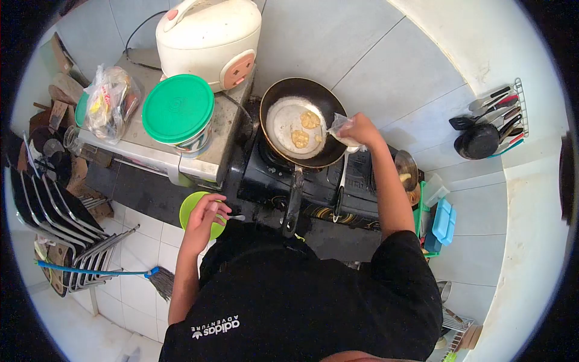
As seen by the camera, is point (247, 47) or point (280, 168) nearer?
point (247, 47)

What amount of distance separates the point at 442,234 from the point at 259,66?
1.135m

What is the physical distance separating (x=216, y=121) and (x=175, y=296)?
40.8 centimetres

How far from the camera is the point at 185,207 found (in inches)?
19.90

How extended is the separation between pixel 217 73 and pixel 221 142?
14.7 centimetres

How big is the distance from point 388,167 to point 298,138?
0.938 ft

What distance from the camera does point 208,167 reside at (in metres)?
0.356

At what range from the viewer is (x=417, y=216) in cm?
81.8

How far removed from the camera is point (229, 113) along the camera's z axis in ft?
1.271

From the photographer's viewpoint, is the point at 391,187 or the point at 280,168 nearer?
the point at 391,187

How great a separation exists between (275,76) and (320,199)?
459mm

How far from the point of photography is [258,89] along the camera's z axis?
0.661m

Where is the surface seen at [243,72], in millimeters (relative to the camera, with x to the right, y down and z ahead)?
(-96, -214, 320)

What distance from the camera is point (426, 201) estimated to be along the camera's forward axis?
0.850m

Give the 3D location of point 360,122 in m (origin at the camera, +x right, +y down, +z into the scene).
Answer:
(0.179, -0.146, 0.438)

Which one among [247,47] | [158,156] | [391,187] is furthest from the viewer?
[391,187]

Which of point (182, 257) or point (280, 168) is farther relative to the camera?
point (280, 168)

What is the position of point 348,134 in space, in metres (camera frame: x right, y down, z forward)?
(0.153, -0.118, 0.475)

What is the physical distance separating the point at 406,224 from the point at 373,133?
0.231 meters

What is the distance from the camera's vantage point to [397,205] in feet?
1.207

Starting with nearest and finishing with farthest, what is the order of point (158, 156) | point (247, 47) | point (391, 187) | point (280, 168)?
point (247, 47)
point (158, 156)
point (391, 187)
point (280, 168)

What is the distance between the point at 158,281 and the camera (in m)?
1.049

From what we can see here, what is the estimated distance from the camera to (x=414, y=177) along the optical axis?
682mm
